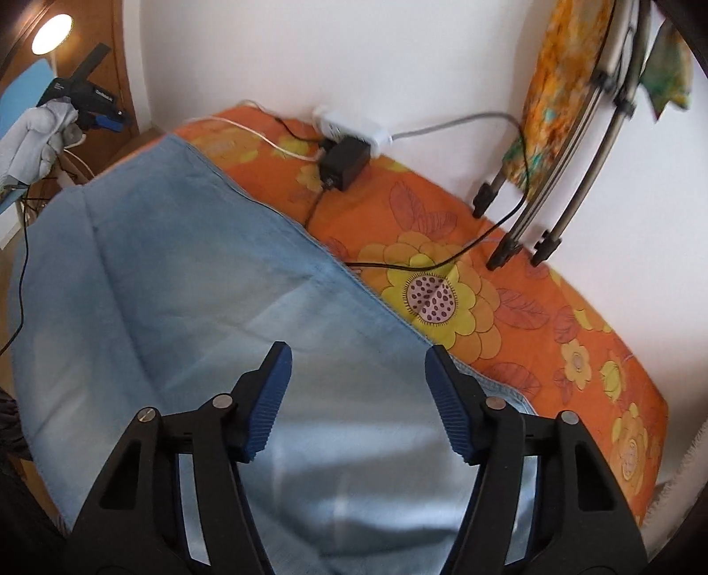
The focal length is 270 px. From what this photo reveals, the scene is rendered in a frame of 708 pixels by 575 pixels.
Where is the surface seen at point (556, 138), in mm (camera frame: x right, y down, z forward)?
(222, -161, 208)

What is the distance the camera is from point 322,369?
200 mm

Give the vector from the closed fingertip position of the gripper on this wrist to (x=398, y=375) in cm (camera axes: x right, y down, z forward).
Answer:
(3.3, 3.4, 7.6)

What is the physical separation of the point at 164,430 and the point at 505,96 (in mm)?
409

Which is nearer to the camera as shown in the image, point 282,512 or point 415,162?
point 282,512

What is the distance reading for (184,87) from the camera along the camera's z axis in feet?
1.926

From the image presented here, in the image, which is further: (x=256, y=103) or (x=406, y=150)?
(x=256, y=103)

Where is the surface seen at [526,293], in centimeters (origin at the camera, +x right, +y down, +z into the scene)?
(20.9, 1.0, 28.6)

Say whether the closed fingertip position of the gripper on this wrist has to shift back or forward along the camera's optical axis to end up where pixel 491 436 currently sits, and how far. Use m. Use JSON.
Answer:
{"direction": "back", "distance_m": 0.066}

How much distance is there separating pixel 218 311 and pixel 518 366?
288 millimetres

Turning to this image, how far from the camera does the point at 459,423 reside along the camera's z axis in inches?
2.96

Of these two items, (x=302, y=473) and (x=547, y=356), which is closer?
(x=302, y=473)

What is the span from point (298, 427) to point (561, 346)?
0.971 feet

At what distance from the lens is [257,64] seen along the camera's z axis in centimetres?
40.8

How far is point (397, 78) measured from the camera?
1.004 ft

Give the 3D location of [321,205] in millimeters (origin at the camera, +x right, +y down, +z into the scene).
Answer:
(-39, -94, 313)

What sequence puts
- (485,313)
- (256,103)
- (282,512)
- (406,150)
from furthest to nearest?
(256,103), (406,150), (485,313), (282,512)

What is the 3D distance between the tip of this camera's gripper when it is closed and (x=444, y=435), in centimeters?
9.2

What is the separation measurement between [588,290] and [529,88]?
0.295 metres

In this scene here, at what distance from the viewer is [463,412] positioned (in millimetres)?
74

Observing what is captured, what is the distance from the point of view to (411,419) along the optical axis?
171 millimetres

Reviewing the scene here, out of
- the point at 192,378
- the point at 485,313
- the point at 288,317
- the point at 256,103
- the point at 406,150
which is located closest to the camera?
the point at 192,378

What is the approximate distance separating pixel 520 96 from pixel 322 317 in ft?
1.111

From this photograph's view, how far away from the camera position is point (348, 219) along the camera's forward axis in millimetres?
306

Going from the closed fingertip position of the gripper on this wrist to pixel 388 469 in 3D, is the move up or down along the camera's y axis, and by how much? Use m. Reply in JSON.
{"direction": "down", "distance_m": 0.085}

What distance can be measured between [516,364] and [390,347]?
135mm

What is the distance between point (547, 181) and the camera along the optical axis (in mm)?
207
